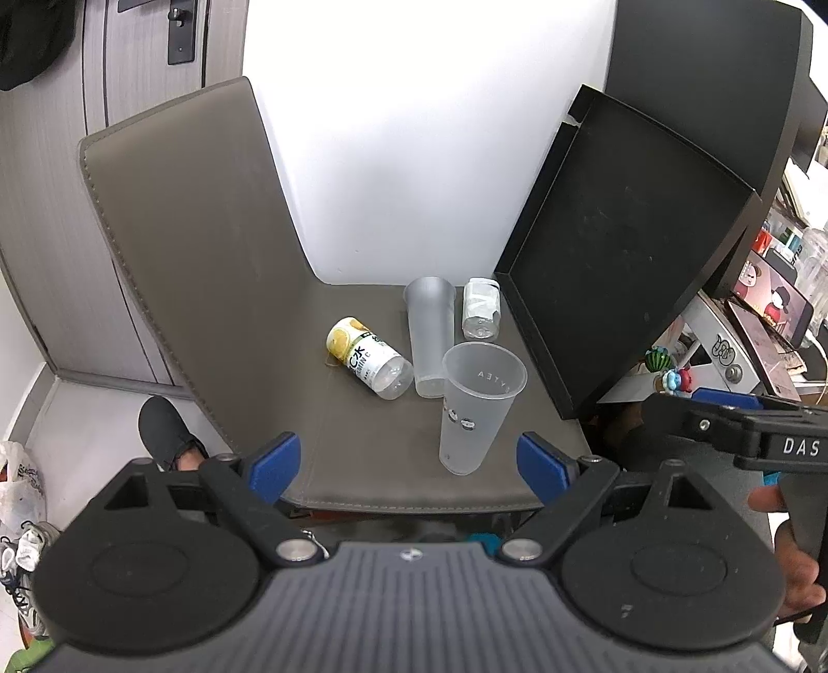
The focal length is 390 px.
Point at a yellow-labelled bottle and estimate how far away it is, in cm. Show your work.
Position in the image: (369, 357)
Edges: (332, 327), (406, 389)
Apparent size = sqrt((406 - 332)^2 + (389 - 327)^2) = 97 px
True size: about 13.2 cm
Distance = focal length * true size / apparent size = 390 * 13.2 / 97 = 53.1 cm
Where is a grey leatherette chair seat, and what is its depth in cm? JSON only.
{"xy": [361, 465], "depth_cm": 44.5}
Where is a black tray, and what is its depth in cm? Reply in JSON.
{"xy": [632, 243], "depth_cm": 44.2}
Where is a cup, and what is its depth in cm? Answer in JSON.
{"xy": [478, 406], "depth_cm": 35.2}
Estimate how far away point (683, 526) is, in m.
0.056
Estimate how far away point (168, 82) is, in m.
0.393
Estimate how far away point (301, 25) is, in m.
0.370
